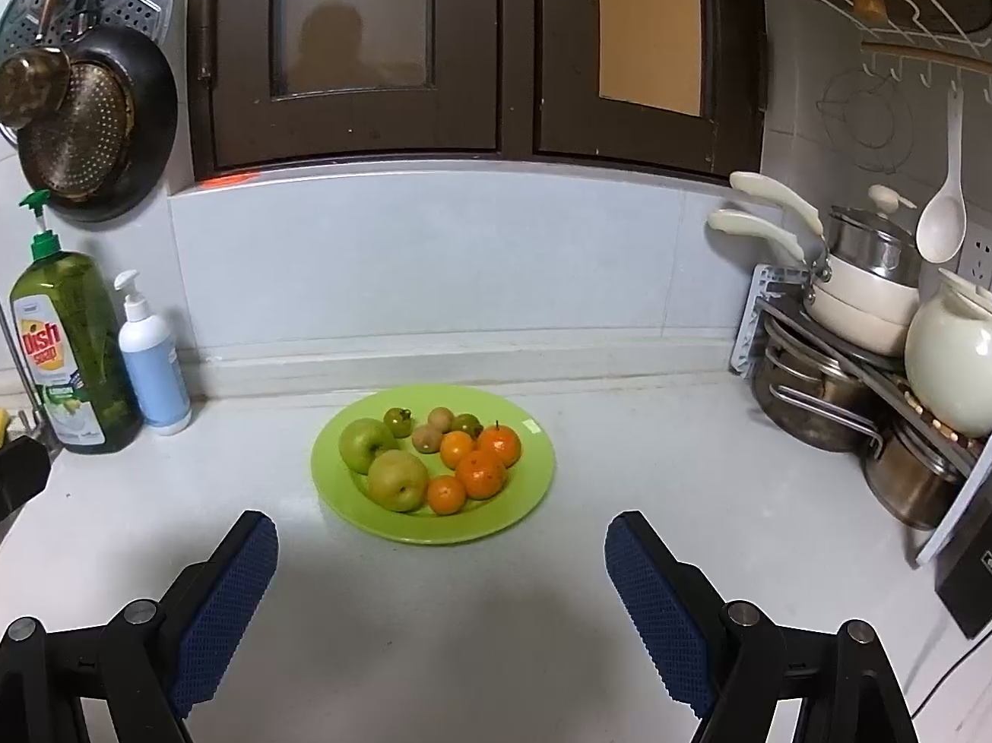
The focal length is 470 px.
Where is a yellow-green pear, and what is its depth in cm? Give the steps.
Position in the image: (397, 480)
Endpoints: (391, 512), (402, 449)
Size in the image = sqrt((402 - 391)^2 + (512 - 449)^2) = 64 px
Actual size: about 5.1 cm
Distance = focal length * actual size / size in the image = 470 * 5.1 / 64 = 37.5 cm
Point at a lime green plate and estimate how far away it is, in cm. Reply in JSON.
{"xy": [527, 461], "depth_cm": 42.3}
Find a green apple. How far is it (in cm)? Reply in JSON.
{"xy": [365, 444], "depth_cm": 40.9}
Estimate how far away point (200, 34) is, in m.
0.373
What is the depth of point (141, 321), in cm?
41.4
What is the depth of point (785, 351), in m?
0.454
